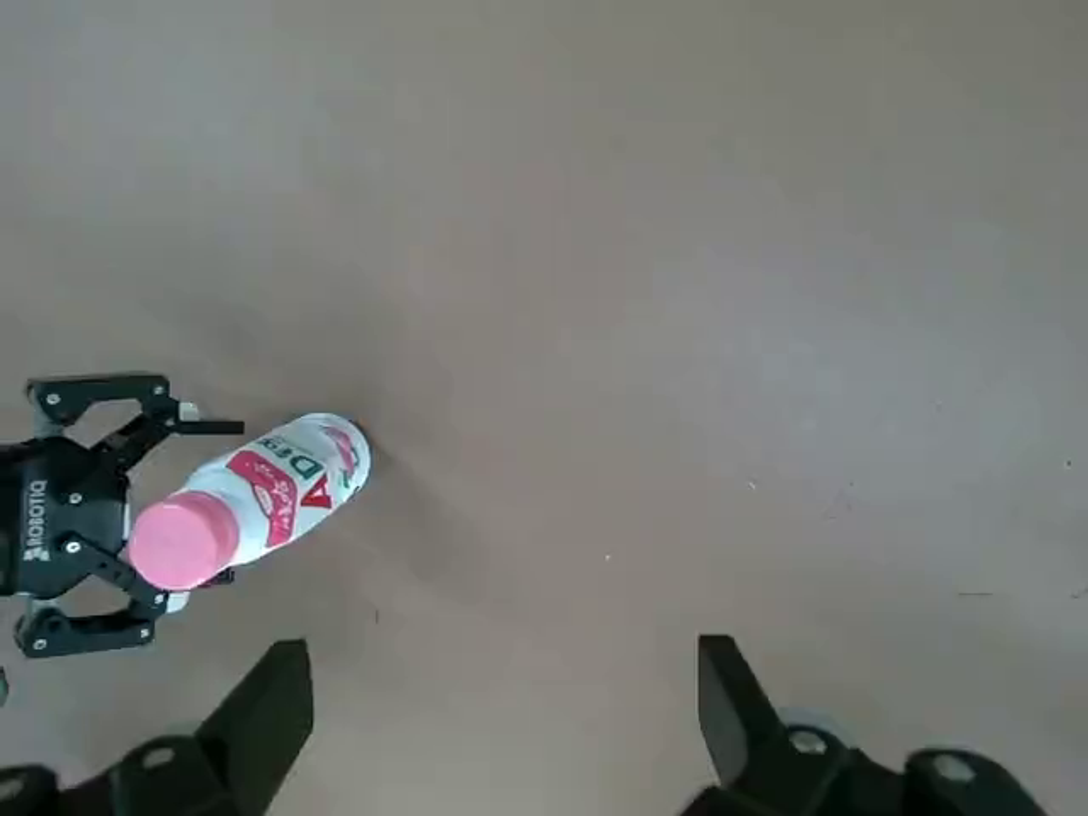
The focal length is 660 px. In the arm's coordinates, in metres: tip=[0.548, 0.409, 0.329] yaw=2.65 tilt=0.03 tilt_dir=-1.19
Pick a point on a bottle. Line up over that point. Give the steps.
Bottle: pixel (281, 481)
Where the gripper would land: (545, 444)
Error right in the image ≈ -0.129 m
Error up in the image ≈ 0.004 m
Image right, in the arm's axes = (cos(yaw), sin(yaw)) = (cos(2.65), sin(2.65)) = (-0.882, 0.472)
Image up, in the arm's axes = (-sin(yaw), cos(yaw)) = (-0.472, -0.882)
Move = error right × image right + error up × image up = -0.129 × (-0.882, 0.472) + 0.004 × (-0.472, -0.882) = (0.112, -0.064) m
New position = tip + move = (0.548, 0.409) + (0.112, -0.064) = (0.660, 0.345) m
Length of the move = √(0.112² + (-0.064)²) = 0.129 m
Already lined up (within 0.02 m)? 0.129 ≥ 0.02, so no
